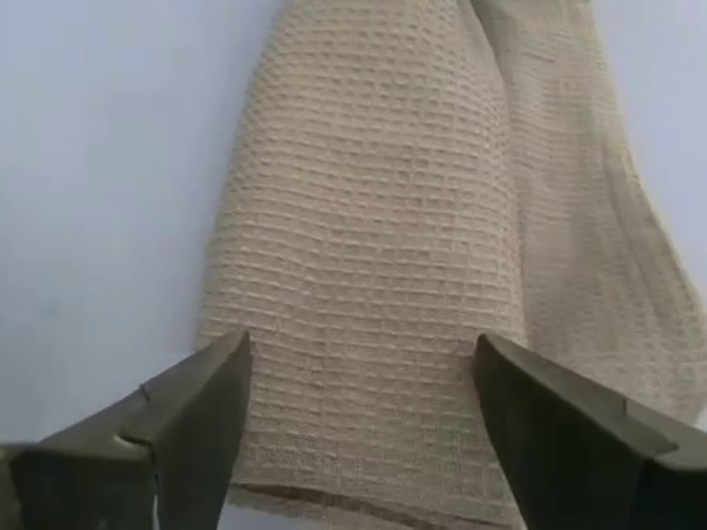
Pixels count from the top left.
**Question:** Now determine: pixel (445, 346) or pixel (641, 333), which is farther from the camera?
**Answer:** pixel (641, 333)

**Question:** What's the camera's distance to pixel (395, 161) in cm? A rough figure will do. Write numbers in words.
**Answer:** thirteen centimetres

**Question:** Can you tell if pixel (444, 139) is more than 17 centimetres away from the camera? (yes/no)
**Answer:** no

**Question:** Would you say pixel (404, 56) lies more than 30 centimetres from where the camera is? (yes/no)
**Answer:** no

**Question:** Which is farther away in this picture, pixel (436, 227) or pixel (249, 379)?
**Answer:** pixel (436, 227)

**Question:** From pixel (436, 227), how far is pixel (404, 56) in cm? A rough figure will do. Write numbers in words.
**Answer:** five centimetres

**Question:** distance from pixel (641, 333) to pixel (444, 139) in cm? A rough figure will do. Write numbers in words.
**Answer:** eight centimetres

